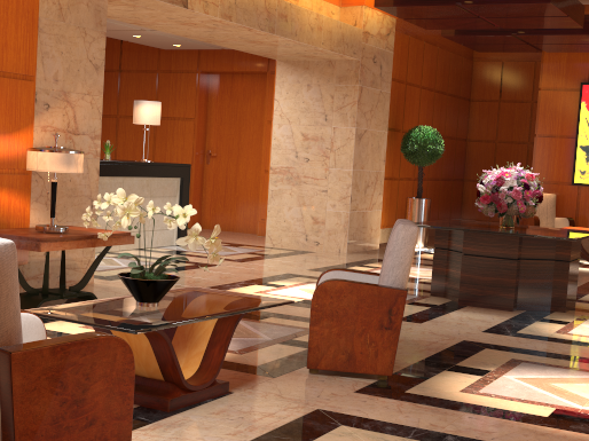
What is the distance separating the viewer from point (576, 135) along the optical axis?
702 inches

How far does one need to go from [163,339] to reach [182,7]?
5.76m

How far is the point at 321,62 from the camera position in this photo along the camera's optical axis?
14.7m

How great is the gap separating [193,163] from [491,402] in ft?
38.8

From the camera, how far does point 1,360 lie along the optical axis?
3.56 m

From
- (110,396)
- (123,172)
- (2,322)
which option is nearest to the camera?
(2,322)

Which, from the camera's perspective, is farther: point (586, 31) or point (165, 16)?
point (586, 31)

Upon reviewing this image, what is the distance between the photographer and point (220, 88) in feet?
56.8

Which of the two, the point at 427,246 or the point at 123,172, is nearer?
the point at 123,172

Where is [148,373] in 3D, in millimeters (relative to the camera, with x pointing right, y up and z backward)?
(-765, -806, -5267)

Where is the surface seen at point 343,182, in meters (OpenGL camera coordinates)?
(0.68, 0.54, -14.63)

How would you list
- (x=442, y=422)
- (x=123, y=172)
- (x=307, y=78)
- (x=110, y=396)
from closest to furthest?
(x=110, y=396) → (x=442, y=422) → (x=123, y=172) → (x=307, y=78)

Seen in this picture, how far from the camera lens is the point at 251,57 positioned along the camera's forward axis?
16.7m

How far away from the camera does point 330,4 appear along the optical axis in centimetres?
1426

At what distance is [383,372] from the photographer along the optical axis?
244 inches

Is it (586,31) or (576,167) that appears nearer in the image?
(586,31)

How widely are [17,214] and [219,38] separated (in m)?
4.83

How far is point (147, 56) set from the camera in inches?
689

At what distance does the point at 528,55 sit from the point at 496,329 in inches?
504

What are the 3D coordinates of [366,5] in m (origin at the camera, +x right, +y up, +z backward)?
(0.98, 3.01, -14.43)

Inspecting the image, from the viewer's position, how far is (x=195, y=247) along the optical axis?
17.4ft

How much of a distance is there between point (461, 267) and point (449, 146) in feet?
33.4

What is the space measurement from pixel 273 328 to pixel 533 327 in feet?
7.97
